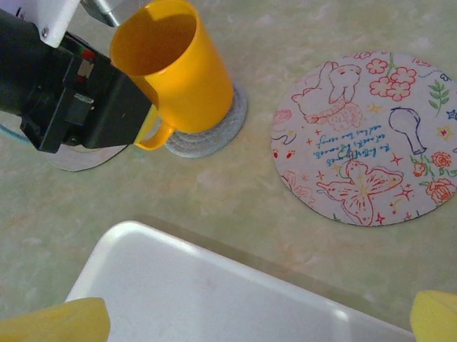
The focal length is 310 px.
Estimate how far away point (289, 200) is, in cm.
27.1
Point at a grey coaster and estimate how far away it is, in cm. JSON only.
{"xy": [214, 137], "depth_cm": 31.8}
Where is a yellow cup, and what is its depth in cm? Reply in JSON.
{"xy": [177, 75], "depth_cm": 23.7}
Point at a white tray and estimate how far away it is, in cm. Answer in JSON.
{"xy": [197, 299], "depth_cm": 25.7}
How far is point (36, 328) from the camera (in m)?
0.071
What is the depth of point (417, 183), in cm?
24.2
